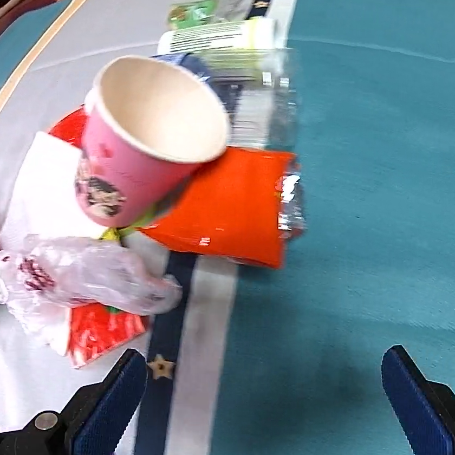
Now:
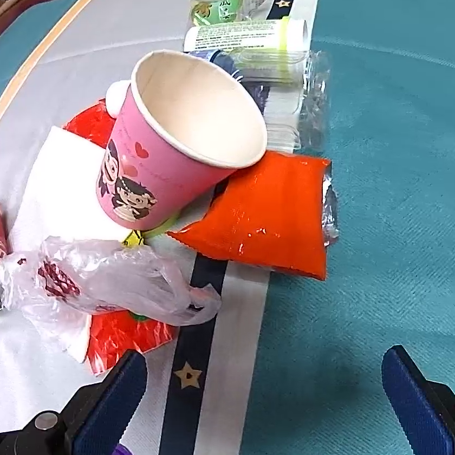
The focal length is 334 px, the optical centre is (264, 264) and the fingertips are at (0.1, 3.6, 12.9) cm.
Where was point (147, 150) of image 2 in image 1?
[111, 150]
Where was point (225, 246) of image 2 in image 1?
[189, 240]
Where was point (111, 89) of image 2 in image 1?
[90, 94]
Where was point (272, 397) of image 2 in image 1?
[242, 389]
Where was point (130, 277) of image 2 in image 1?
[100, 270]
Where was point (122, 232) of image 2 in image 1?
[98, 230]
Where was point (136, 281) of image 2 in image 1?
[104, 274]
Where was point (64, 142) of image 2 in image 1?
[48, 145]
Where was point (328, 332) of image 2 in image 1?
[296, 324]
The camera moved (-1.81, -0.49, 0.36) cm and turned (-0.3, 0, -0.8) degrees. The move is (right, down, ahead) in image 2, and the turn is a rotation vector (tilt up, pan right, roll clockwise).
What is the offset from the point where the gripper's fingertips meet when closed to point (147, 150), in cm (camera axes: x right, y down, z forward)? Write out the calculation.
Same point in image 1: (111, 150)
Lens distortion: too large to triangulate
Estimated depth ≈ 13.2 cm
Right of the camera ≈ -5.0 cm
Down from the camera ≈ -4.9 cm
From the fingertips = (right, down, depth) - fingertips = (-5.0, -4.9, 13.2) - (0.1, 3.6, 12.9) = (-5.1, -8.5, 0.3) cm
Would the fingertips close on that exact spot? no
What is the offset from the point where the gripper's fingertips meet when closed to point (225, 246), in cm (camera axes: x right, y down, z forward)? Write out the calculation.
Same point in image 1: (189, 240)
Lens distortion: small
Without the rotation = (189, 240) rotated by (0.3, 0, 0.8) degrees = (189, 237)
Parallax in x = 189 - 225 = -36 px
Pixels from centre = 189 - 264 = -75 px
Depth = (focal length × move right - pixels from centre × move ahead) / parallax = (334 × (-1.81) - (-75) × 0.36) / (-36) = (-604.54 - (-27)) / (-36) = -577.54 / (-36) = 16.0 cm
Right of the camera = (x - centre x) × depth / focal length = (225 - 264) × 16.0 / 334 = -1.9 cm
Down from the camera = (y - centre y) × depth / focal length = (246 - 264) × 16.0 / 334 = -0.9 cm
From the fingertips = (right, down, depth) - fingertips = (-1.9, -0.9, 16.0) - (0.1, 3.6, 12.9) = (-2.0, -4.5, 3.1) cm
Would the fingertips close on that exact spot? no
